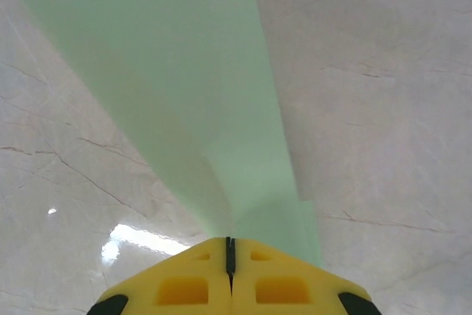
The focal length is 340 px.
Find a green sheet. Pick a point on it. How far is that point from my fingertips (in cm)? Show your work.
Where the fingertips would meet: at (231, 257), depth ≈ 9.3 cm
Green sheet: at (174, 62), depth ≈ 17.1 cm
Ahead = object depth − fingertip depth = 17.1 − 9.3 = 7.8 cm
Right of the fingertips ≈ -2.9 cm
Down from the fingertips ≈ -7.0 cm
Total distance = √(ahead² + right² + down²) = √(7.8² + (-2.9)² + (-7.0)²) = 10.9 cm
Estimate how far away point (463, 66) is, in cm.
17.7
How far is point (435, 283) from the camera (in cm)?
19.5
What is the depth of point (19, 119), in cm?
17.4
